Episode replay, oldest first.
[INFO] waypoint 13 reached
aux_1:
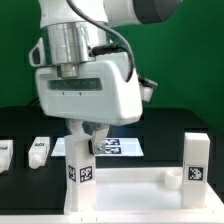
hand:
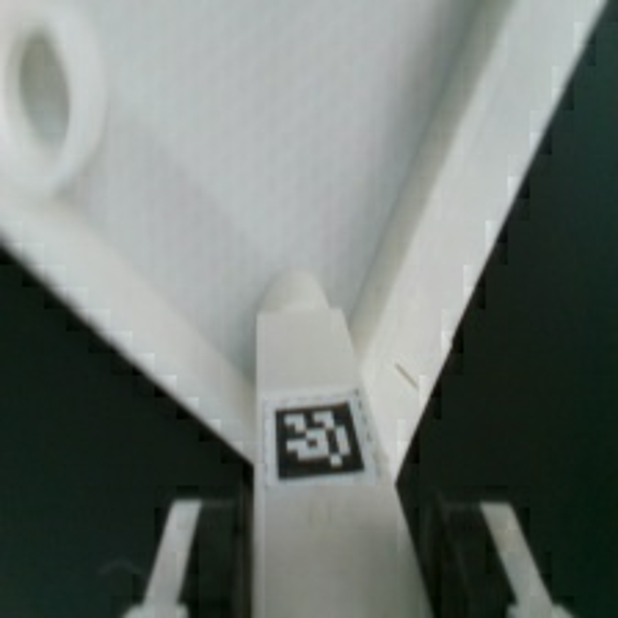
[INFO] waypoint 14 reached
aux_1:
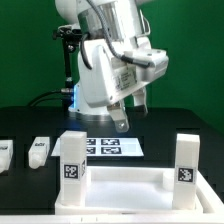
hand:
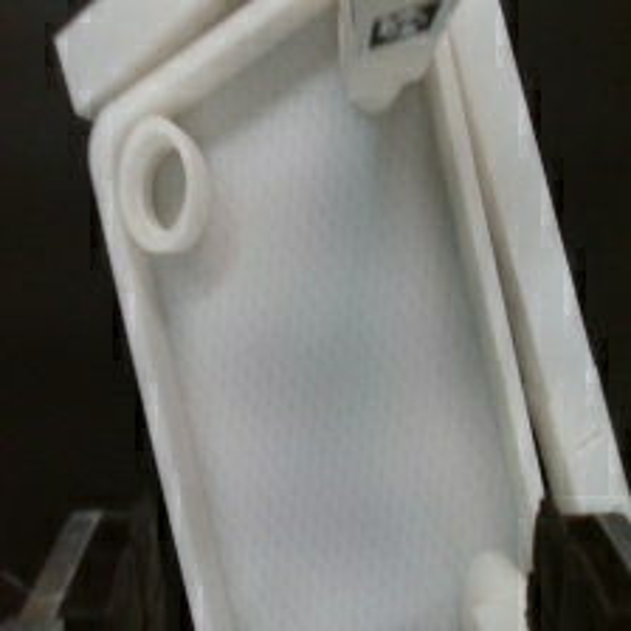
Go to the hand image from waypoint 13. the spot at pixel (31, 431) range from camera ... 0.18 m
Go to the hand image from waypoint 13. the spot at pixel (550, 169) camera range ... 0.19 m
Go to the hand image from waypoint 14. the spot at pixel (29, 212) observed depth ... 0.22 m
